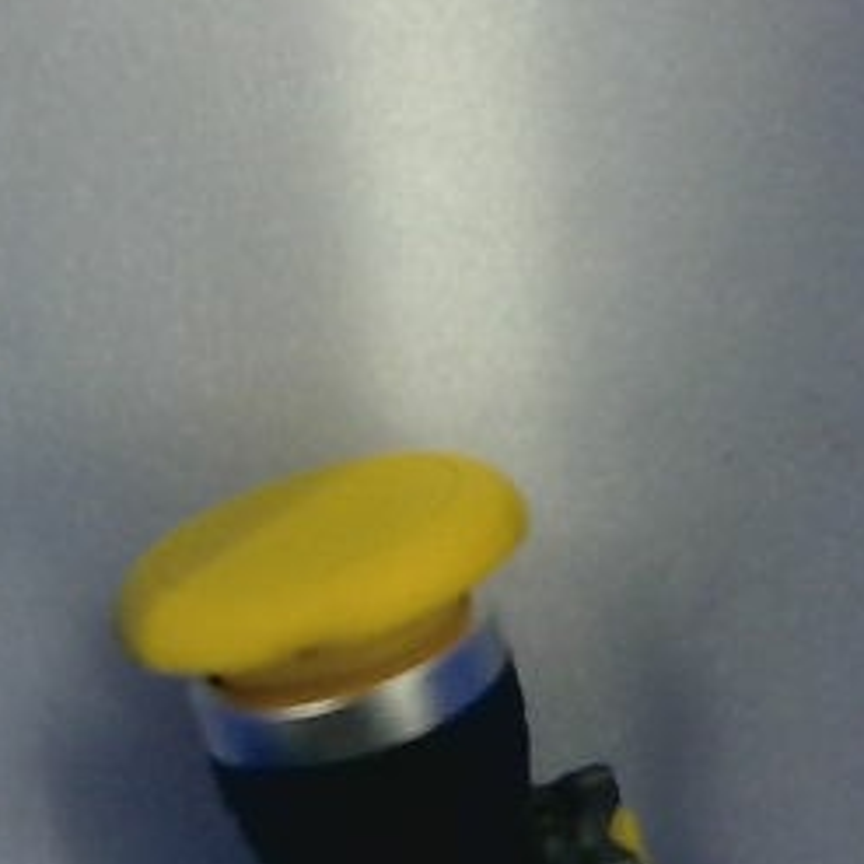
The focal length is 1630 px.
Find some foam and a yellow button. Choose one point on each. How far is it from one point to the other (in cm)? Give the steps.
Foam: at (669, 19), depth ≈ 16.4 cm
Yellow button: at (306, 589), depth ≈ 14.2 cm
Offset in the image plane ≈ 6.5 cm
Depth offset = 16.4 − 14.2 = 2.2 cm
Distance = √(offset in the image plane² + depth offset²) = √(6.5² + 2.2²) = 6.9 cm
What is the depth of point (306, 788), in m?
0.143
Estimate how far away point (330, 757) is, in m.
0.142
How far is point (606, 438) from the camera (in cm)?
17.0
